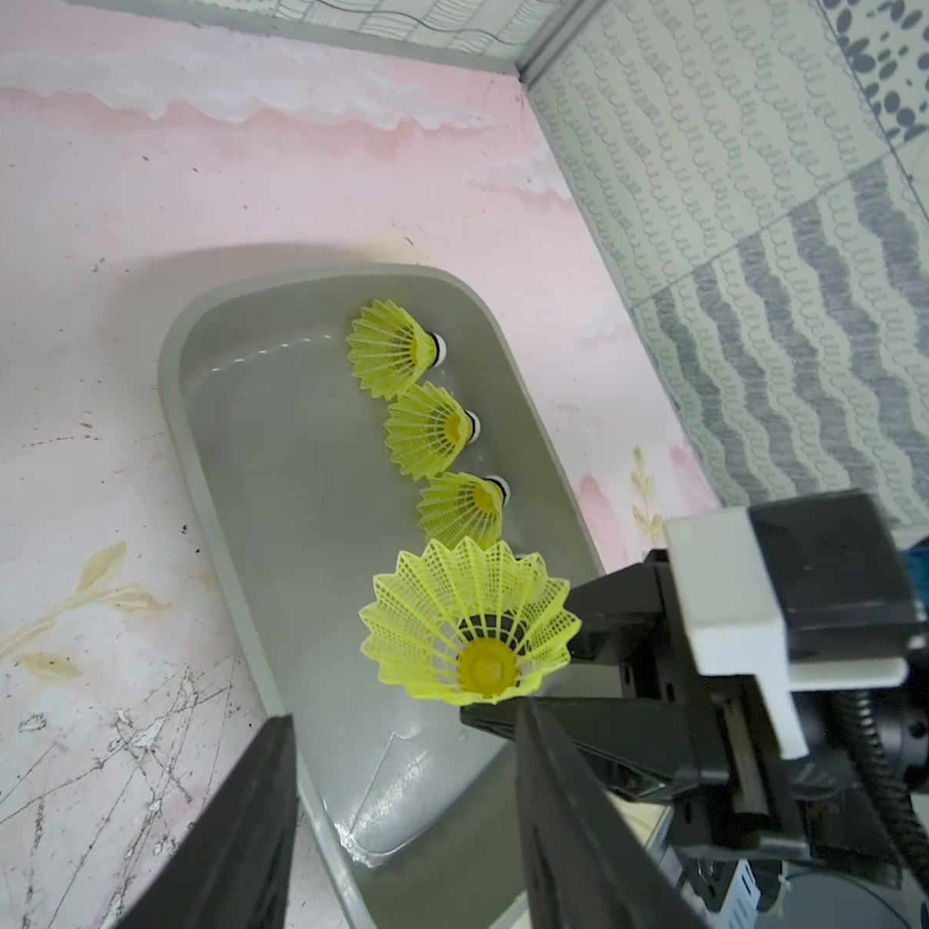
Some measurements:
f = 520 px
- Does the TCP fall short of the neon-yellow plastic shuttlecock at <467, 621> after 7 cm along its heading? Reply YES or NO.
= YES
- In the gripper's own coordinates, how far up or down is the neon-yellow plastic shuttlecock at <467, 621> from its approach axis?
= 5.1 cm down
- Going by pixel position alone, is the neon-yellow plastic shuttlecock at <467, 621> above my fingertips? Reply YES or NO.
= YES
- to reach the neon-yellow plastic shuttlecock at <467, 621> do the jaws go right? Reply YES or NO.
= YES
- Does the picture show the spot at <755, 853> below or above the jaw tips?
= below
